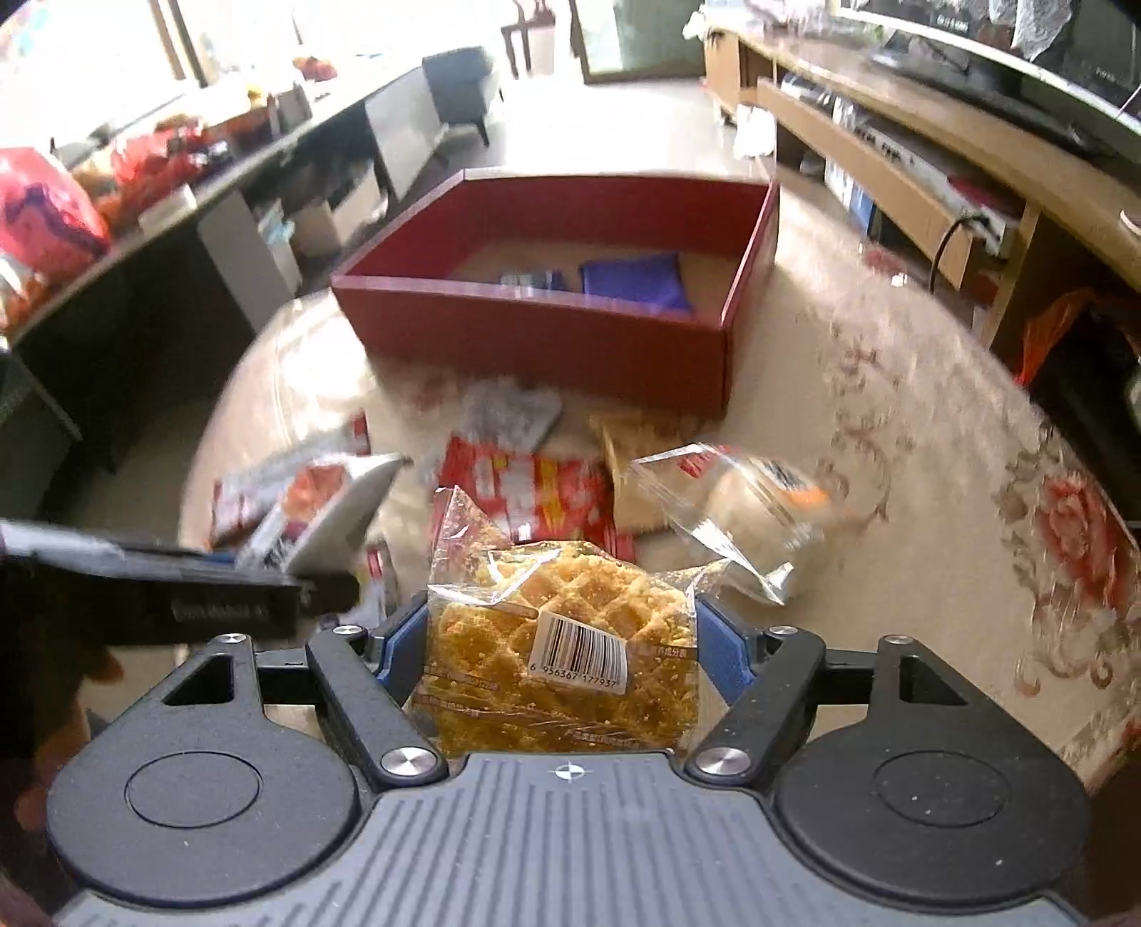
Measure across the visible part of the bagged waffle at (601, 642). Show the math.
Actual size ≈ 6.3 cm
Endpoints: (430, 619), (697, 656)
Apparent size = sqrt((697 - 430)^2 + (656 - 619)^2) = 270 px
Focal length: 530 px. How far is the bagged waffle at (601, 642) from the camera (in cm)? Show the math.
Distance from the camera = focal length * actual size / apparent size = 530 * 6.3 / 270 = 12.4 cm
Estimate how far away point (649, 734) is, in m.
0.11
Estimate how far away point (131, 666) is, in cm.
55.4
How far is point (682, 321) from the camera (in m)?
0.24
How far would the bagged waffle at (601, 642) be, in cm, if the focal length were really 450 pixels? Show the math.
Distance from the camera = focal length * actual size / apparent size = 450 * 6.3 / 270 = 10.5 cm
